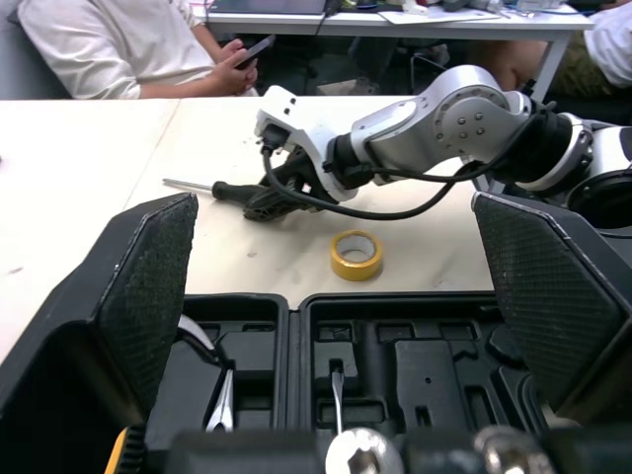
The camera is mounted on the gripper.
The distance from the camera to the point at column 358, row 167 is 32.3cm.
The range from the camera to the point at column 343, row 390 is 25.6cm.
In this image, the depth of the point at column 567, row 322 is roughly 6.6cm.
The range from the camera to the point at column 131, row 260 is 6.4cm.
By my estimate, the point at column 64, row 85 is 80.5cm from the camera.
Looking through the camera, the point at column 304, row 378 is about 26.1cm away.
The distance between the lens and the point at column 591, row 127 is 29.7cm.
The real-world distance between the point at column 304, row 378 and the point at column 567, row 322 is approximately 21.7cm.
